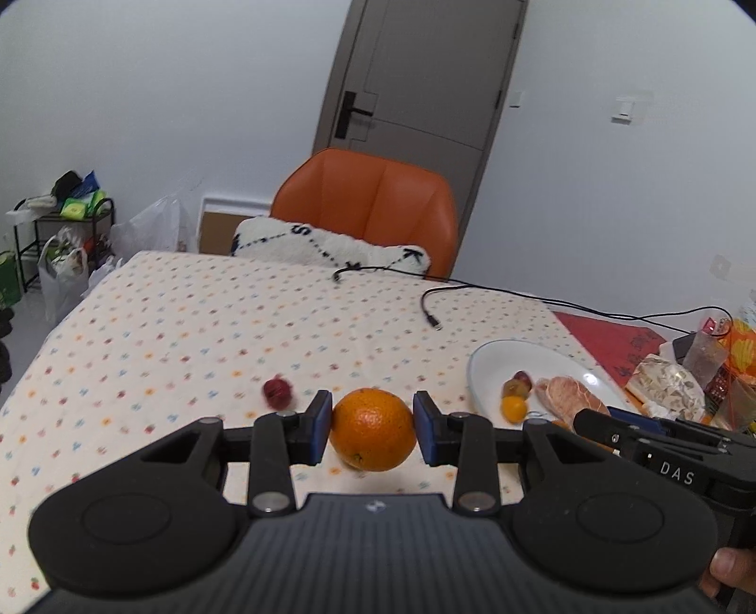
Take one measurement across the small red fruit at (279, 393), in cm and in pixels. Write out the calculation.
Physical size ≈ 2.4 cm
Endpoints: (262, 393), (293, 393)
Apparent size = 293 - 262 = 31 px
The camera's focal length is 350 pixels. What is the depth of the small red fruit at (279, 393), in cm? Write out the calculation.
Depth = focal length × physical size / apparent size = 350 × 2.4 / 31 = 27.1 cm
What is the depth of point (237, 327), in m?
0.34
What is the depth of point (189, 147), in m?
1.33
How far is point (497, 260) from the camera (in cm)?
153.2
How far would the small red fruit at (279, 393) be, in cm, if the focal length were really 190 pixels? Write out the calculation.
Depth = focal length × physical size / apparent size = 190 × 2.4 / 31 = 14.7 cm
